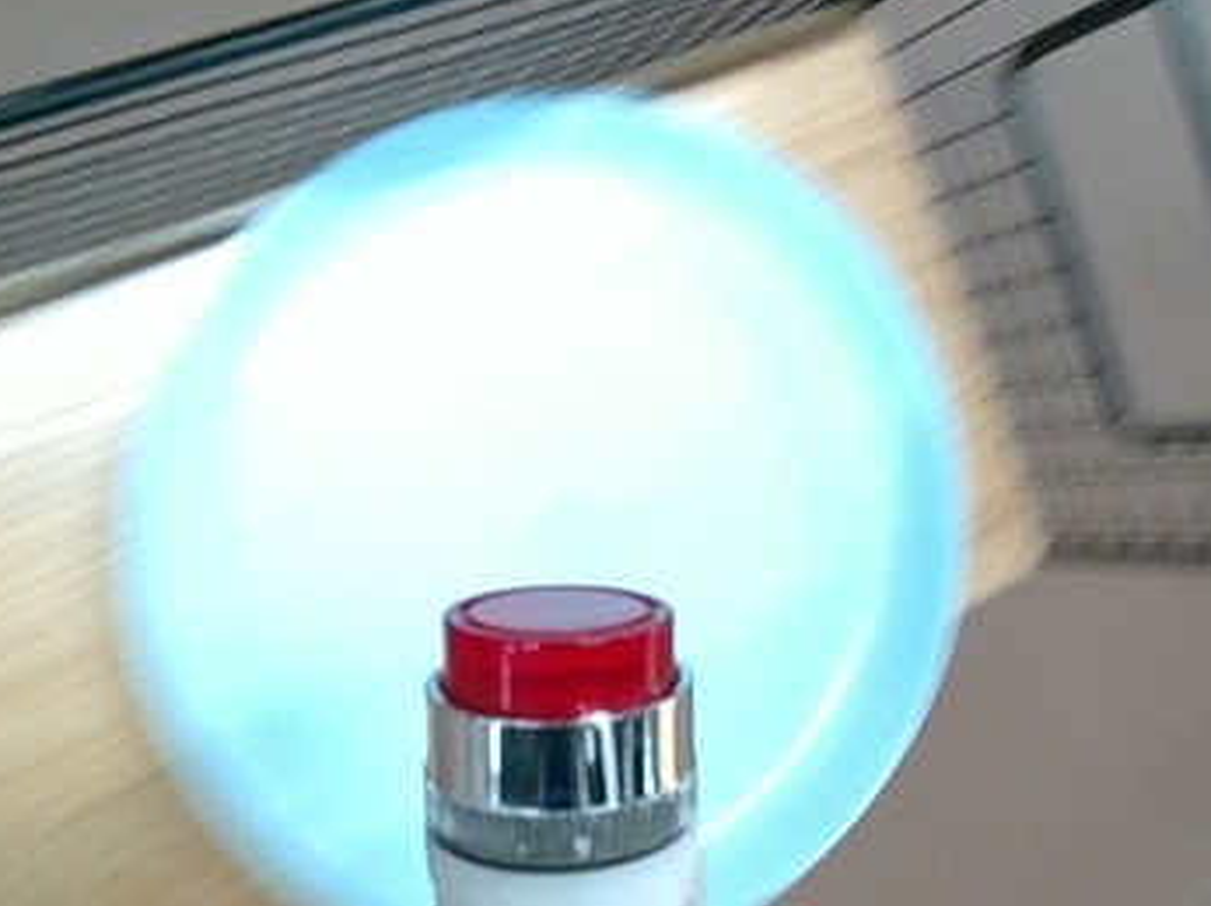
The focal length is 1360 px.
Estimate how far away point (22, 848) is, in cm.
29.2
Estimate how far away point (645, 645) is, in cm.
13.9
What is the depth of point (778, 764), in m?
0.330
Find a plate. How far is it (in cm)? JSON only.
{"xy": [547, 341], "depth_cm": 30.5}
